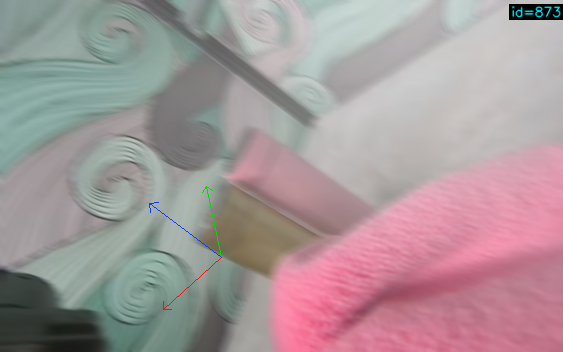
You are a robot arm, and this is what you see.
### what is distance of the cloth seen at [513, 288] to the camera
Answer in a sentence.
The depth is 0.059 meters.

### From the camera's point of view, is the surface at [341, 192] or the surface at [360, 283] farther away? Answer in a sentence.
The surface at [341, 192] is deeper.

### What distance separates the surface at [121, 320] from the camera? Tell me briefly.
0.667 meters or so.

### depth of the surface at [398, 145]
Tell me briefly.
0.505 meters or so.

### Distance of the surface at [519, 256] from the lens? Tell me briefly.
Roughly 0.065 meters from the viewpoint.

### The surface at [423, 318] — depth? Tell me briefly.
Close to 0.062 meters.

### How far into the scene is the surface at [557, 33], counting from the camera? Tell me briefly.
Roughly 0.344 meters from the viewpoint.

